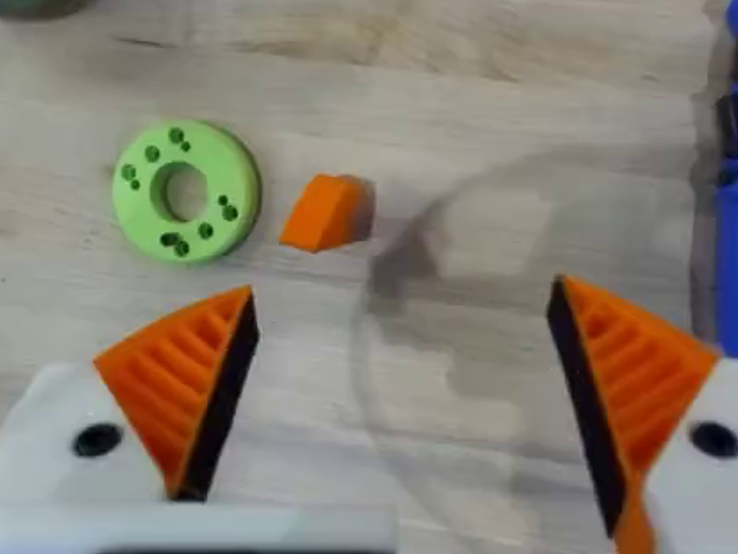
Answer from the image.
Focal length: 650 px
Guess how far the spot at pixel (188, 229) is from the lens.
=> I'd say 40.4 cm.
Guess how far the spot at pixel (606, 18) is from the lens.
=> I'd say 37.9 cm.
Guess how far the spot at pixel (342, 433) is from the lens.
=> I'd say 42.1 cm.
